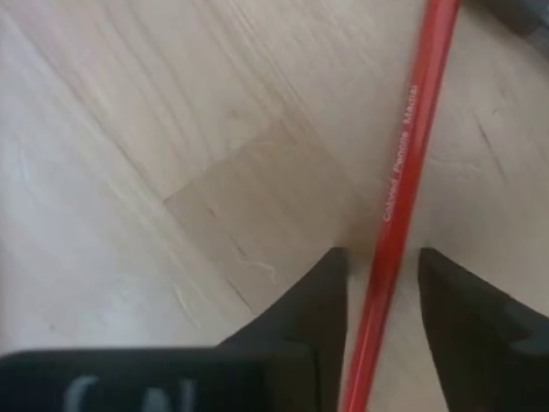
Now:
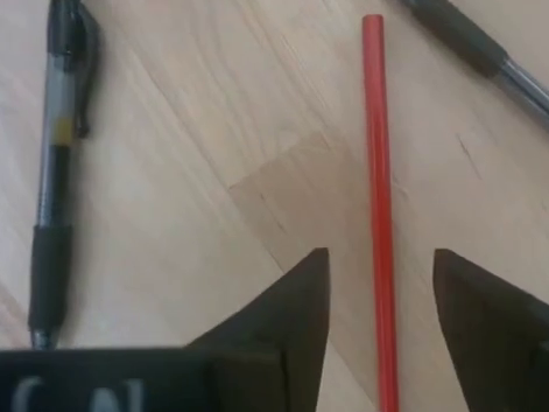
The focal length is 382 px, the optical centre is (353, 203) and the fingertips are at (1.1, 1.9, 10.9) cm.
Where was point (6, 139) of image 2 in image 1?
out of view
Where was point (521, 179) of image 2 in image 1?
out of view
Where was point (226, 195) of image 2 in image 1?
[163, 210]
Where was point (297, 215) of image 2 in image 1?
[261, 233]
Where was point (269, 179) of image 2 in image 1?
[218, 186]
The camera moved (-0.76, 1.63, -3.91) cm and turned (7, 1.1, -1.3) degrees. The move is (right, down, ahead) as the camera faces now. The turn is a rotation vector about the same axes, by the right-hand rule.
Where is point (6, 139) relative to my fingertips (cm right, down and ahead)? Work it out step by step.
Match in image 1: out of view, so can't triangulate
Depth ≈ 14.0 cm
Right of the camera ≈ -12.9 cm
Down from the camera ≈ -2.4 cm
Offset = (right, down, depth) − fingertips = (-12.9, -2.4, 14.0) − (1.1, 1.9, 10.9) = (-14.0, -4.3, 3.1) cm
Is that point where the fingertips would close? no
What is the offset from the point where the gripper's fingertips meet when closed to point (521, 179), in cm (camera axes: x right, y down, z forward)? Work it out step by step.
Match in image 1: out of view, so can't triangulate
Depth ≈ 14.2 cm
Right of the camera = (x − centre x) × depth ÷ focal length = (521 − 353) × 14.2 ÷ 382 = 6.2 cm
Down from the camera = (y − centre y) × depth ÷ focal length = (179 − 203) × 14.2 ÷ 382 = -0.9 cm
Offset = (right, down, depth) − fingertips = (6.2, -0.9, 14.2) − (1.1, 1.9, 10.9) = (5.1, -2.8, 3.3) cm
Is that point where the fingertips would close? no
